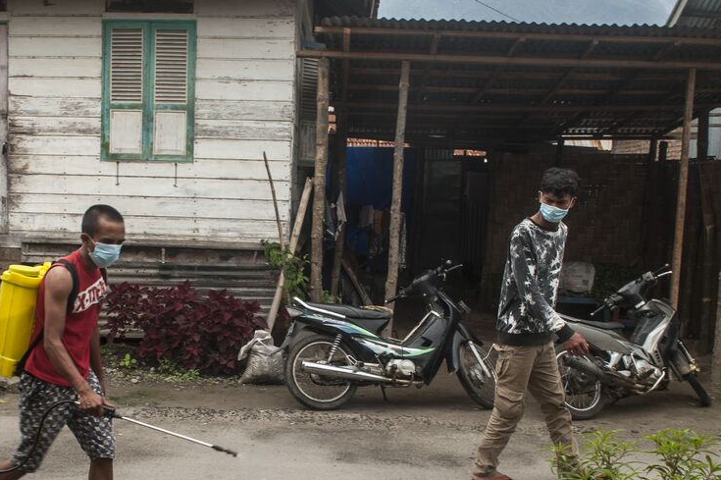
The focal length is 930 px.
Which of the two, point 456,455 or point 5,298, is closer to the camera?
point 5,298

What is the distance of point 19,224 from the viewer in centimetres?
1020

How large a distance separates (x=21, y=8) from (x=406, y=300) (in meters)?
7.63

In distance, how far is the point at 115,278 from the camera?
398 inches

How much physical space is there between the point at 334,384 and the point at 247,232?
9.16 ft

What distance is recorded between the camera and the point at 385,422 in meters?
7.59

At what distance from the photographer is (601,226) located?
44.5ft

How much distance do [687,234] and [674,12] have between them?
4.62 m

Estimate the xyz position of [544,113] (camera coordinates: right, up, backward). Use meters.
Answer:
(2.34, 1.61, -12.59)

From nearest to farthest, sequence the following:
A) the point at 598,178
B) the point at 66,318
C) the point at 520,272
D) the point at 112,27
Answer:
the point at 66,318 < the point at 520,272 < the point at 112,27 < the point at 598,178

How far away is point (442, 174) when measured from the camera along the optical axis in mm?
17221

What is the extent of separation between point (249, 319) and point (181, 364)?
2.64 ft

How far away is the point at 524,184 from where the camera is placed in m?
13.8

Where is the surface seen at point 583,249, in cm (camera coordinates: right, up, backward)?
(307, -16, -1354)

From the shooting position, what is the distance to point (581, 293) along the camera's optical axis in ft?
42.4

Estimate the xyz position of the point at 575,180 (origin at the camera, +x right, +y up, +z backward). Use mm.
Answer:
(1245, 341, -5720)

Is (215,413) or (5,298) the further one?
(215,413)

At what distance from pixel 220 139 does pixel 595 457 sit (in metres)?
7.73

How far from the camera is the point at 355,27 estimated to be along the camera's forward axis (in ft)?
27.9

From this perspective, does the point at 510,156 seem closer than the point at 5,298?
No

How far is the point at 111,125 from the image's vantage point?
1018 cm

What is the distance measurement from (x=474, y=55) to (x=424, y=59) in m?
0.58

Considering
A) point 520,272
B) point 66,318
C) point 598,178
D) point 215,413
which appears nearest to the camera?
point 66,318
